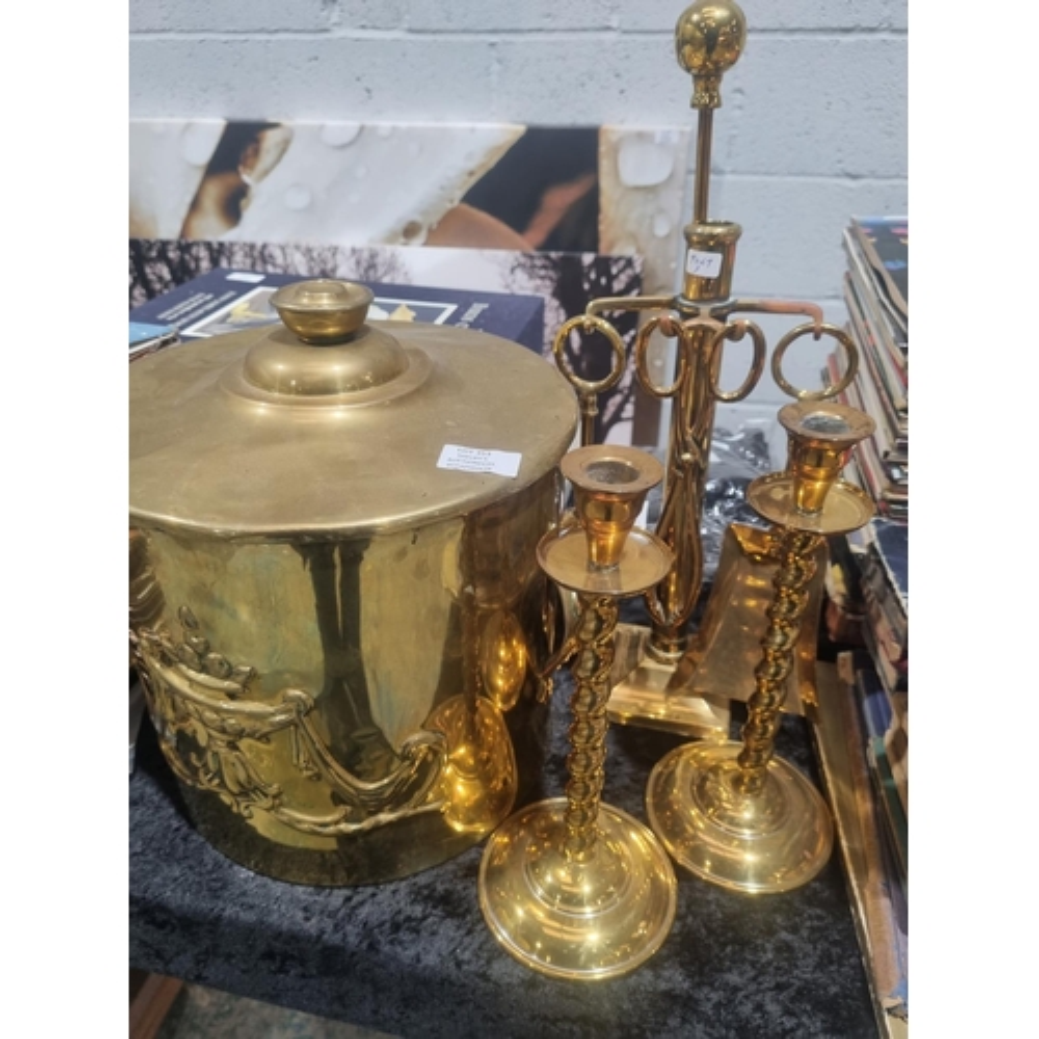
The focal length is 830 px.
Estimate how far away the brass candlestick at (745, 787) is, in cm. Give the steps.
Endpoints: (794, 402), (735, 892)
True span ≈ 33.9 cm
Span in the image = √((794 − 735)² + (892 − 402)²) = 494 px
Depth = focal length × true span ÷ span in the image = 830 × 33.9 ÷ 494 = 57.0 cm
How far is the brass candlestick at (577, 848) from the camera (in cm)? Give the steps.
Endpoints: (581, 446), (581, 980)
True span ≈ 33.3 cm
Span in the image = 980 − 446 = 534 px
Depth = focal length × true span ÷ span in the image = 830 × 33.3 ÷ 534 = 51.8 cm
